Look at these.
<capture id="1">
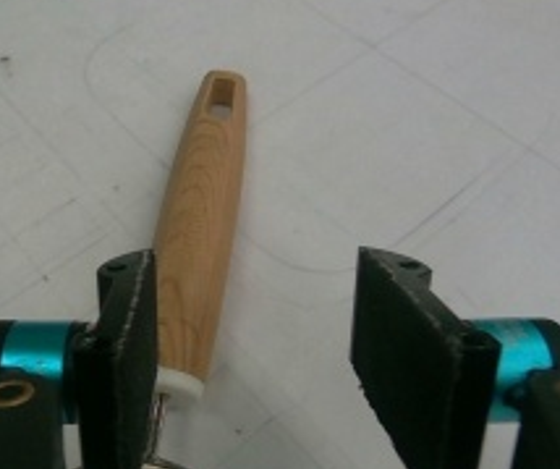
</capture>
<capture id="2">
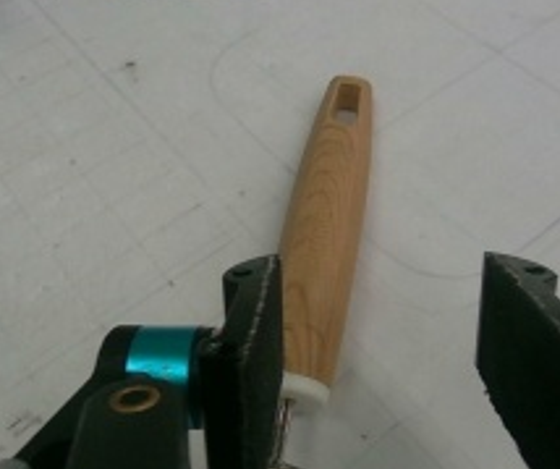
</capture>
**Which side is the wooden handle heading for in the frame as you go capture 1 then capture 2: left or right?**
Right

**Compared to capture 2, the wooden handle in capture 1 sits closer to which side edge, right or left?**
Left

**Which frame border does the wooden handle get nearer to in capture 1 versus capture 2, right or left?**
Left

